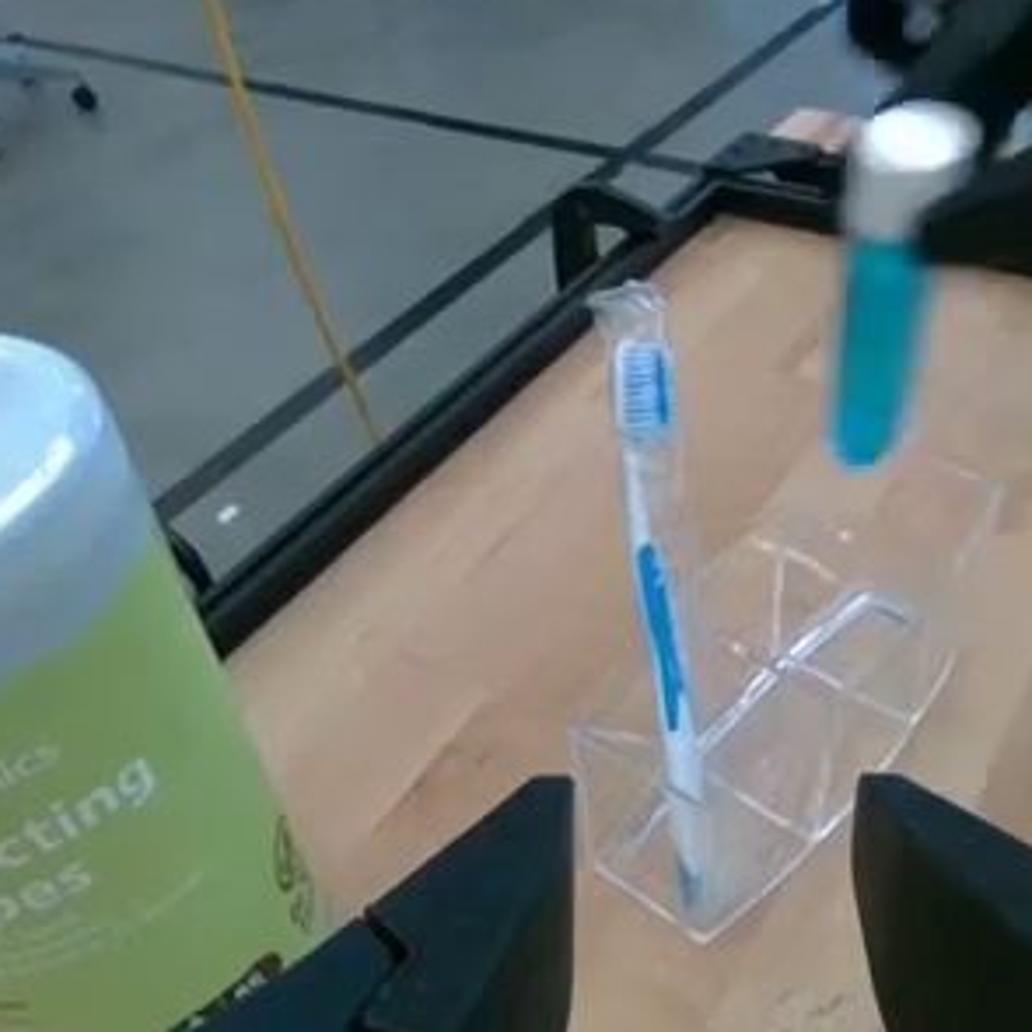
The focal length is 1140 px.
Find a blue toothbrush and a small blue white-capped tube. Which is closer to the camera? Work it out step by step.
Blue toothbrush: at (655, 554), depth ≈ 35.2 cm
Small blue white-capped tube: at (876, 323), depth ≈ 27.0 cm
Depths: 27.0 < 35.2
Closer: small blue white-capped tube
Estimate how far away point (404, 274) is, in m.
2.465
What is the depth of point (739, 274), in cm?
68.6
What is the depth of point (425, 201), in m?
2.707
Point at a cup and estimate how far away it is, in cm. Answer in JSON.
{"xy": [778, 718], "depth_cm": 43.9}
